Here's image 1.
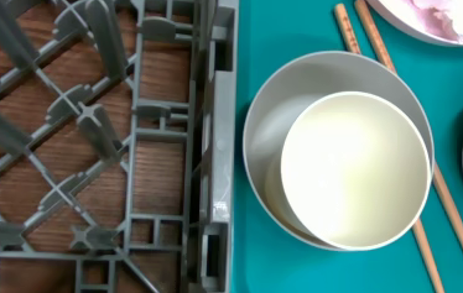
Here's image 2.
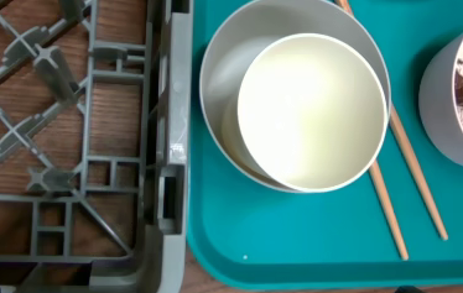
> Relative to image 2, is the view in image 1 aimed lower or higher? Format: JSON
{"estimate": "higher"}
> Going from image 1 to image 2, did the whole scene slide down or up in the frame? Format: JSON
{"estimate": "up"}
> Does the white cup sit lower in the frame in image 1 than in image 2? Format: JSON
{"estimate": "yes"}
